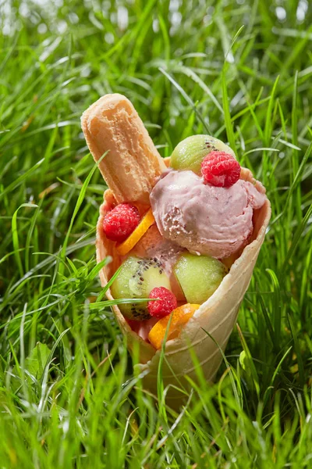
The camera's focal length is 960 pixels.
Q1. How wide is the berry ice cream scoop seen at (206,202), for grasping purposes? Tell me briefly.
A1. Around 0.060 meters across.

Q2. Teleop here, how wide is the fruit dessert seen at (173,238) so I can set the jaws? Tell me briefly.
A2. Looks like 0.095 meters.

Q3. Distance of the fruit dessert seen at (173,238) from the lens? Tell me briefly.
A3. Estimated at 0.527 meters.

Q4. Tell me the distance from the viewpoint to the orange fruit piece seen at (174,326). Tell me briefly.
A4. 0.512 meters or so.

